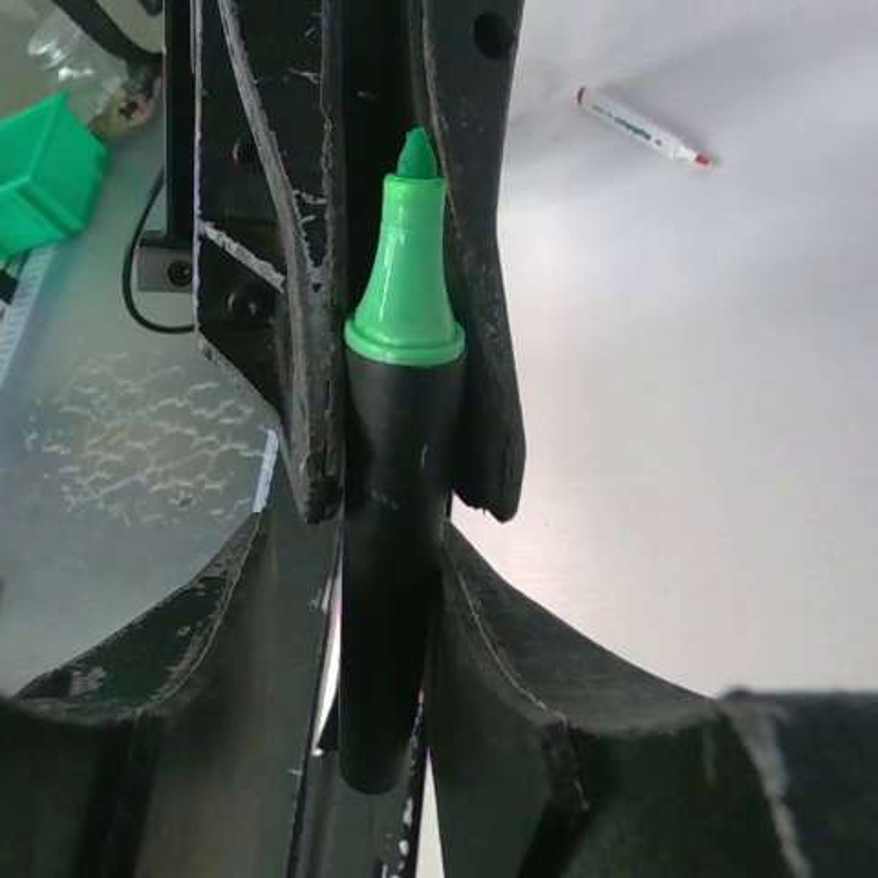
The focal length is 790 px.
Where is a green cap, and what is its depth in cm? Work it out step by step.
Location: (401, 328)
Opposite edges: (384, 177), (408, 364)
Size in pixels = sqrt((408 - 384)**2 + (364 - 177)**2) = 189 px
Real size ~ 2.4 cm
Depth = focal length * real size / size in pixels = 790 * 2.4 / 189 = 10.0 cm
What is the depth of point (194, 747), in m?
0.07
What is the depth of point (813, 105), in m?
0.42
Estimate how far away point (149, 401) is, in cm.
60.0
